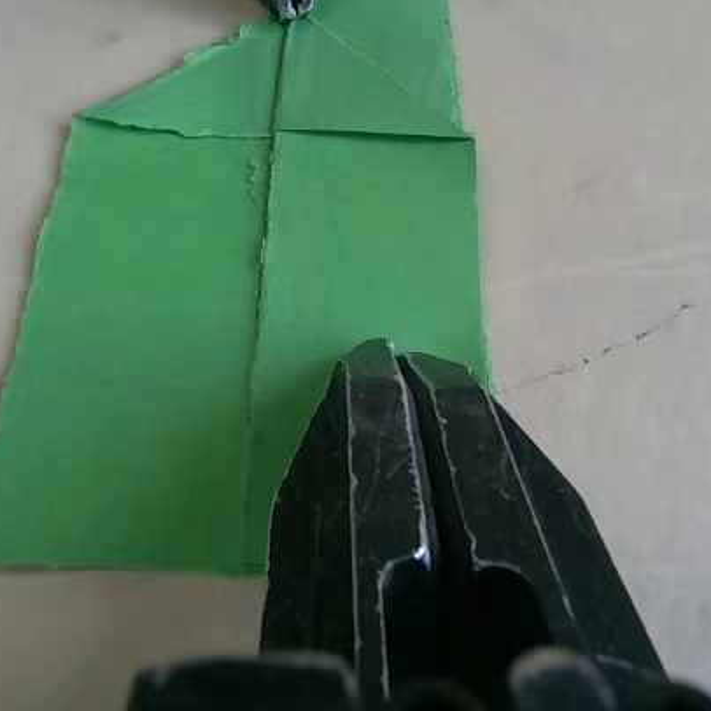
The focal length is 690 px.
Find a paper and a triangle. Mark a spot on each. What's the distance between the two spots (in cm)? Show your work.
Paper: pixel (265, 211), depth ≈ 11.9 cm
Triangle: pixel (335, 90), depth ≈ 13.3 cm
Offset across the image ≈ 2.8 cm
Depth offset = 13.3 - 11.9 = 1.4 cm
Straight-line distance = √(offset across the image² + depth offset²) = √(2.8² + 1.4²) = 3.1 cm
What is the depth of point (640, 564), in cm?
9.4
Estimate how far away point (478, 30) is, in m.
0.14
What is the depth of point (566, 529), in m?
0.06
